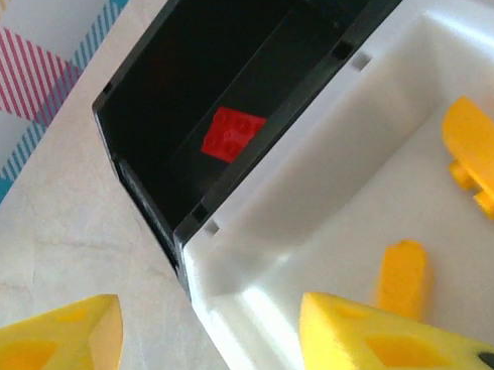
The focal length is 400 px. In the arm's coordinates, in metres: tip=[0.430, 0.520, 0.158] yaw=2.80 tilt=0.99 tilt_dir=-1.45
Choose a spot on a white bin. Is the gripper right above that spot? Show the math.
White bin: at (309, 193)
Spot straight below the gripper: (361, 318)
Gap right in the image ≈ -0.002 m
Gap up in the image ≈ 0.054 m
Image right, in the arm's axes = (cos(yaw), sin(yaw)) = (cos(2.80), sin(2.80)) = (-0.942, 0.335)
Image up, in the arm's axes = (-sin(yaw), cos(yaw)) = (-0.335, -0.942)
Move = gap right × image right + gap up × image up = -0.002 × (-0.942, 0.335) + 0.054 × (-0.335, -0.942) = (-0.016, -0.052) m
Goal = tip + move = (0.430, 0.520) + (-0.016, -0.052) = (0.414, 0.468) m
Distance to move = √((-0.016)² + (-0.052)²) = 0.054 m
Lined up (within 0.02 m)? 0.054 ≥ 0.02, so no
